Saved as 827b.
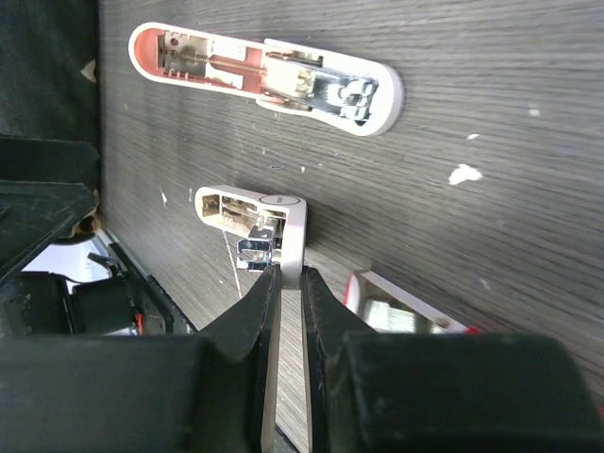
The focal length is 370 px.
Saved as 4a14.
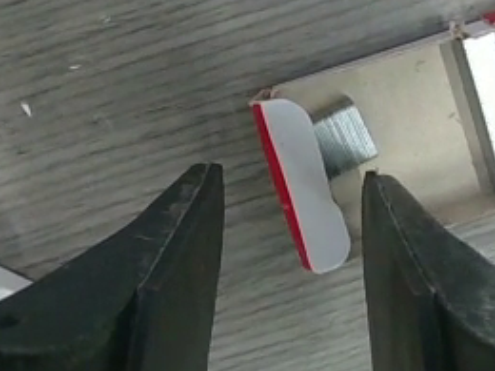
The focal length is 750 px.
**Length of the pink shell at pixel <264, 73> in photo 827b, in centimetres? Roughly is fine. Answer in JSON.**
{"value_cm": 11}

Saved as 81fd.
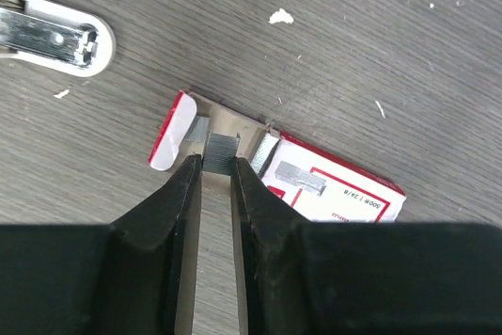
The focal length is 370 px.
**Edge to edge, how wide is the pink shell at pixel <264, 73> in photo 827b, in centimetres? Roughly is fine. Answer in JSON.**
{"value_cm": 3}

